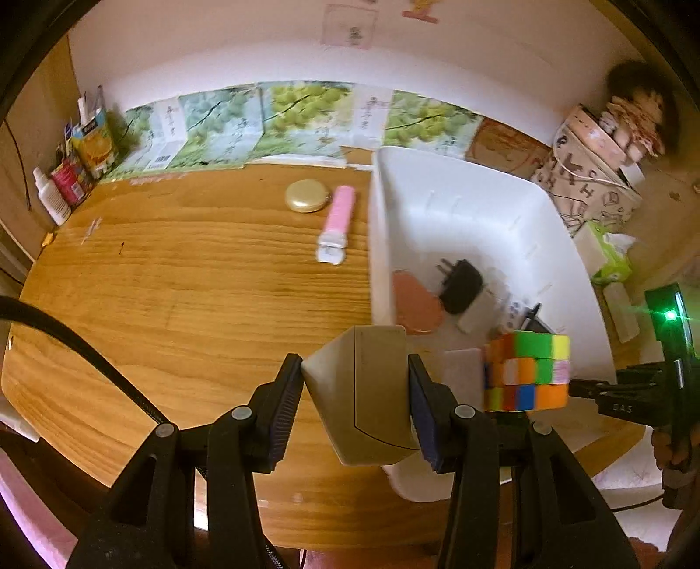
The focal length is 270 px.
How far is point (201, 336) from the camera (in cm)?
23.0
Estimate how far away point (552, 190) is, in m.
0.366
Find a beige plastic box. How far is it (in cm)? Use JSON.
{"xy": [365, 394], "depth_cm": 9.9}
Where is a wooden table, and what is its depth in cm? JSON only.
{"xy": [175, 307], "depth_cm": 23.9}
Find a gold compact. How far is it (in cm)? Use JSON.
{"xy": [306, 196], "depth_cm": 30.7}
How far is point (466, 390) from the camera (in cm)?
17.4
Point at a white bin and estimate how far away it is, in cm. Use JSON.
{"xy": [381, 245], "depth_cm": 20.7}
